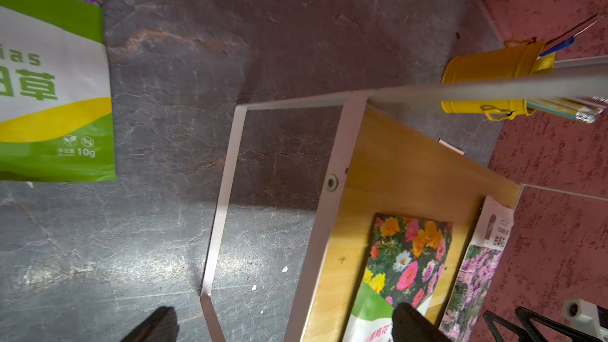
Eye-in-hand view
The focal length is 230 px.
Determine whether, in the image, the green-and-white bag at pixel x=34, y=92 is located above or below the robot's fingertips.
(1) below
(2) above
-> (2)
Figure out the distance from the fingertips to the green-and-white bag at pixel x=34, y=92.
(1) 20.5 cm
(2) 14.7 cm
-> (1)
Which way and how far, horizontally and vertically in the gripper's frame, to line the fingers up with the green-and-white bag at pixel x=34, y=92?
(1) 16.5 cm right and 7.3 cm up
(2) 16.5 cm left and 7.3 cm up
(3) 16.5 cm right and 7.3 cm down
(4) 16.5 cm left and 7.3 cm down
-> (2)
